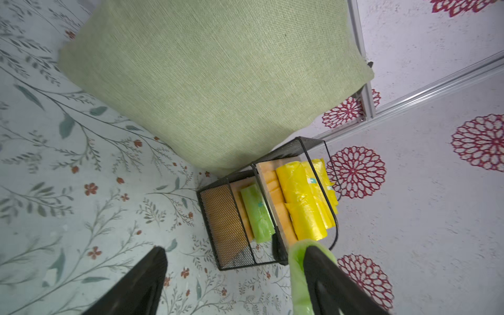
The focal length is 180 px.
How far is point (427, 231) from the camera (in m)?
0.541
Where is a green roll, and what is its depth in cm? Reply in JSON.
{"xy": [260, 219], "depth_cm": 44.7}
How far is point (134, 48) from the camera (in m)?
0.214
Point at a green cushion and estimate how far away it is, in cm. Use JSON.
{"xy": [224, 73], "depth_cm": 23.2}
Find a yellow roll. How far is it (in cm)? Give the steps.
Pixel: (302, 207)
Edge pixels: (286, 207), (313, 198)
Size in the image = sqrt((313 - 286)^2 + (207 - 198)^2) = 28 px
Real size ≈ 5.0 cm
Depth = focal length * real size / size in the image = 180 * 5.0 / 28 = 32.1 cm
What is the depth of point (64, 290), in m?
0.193
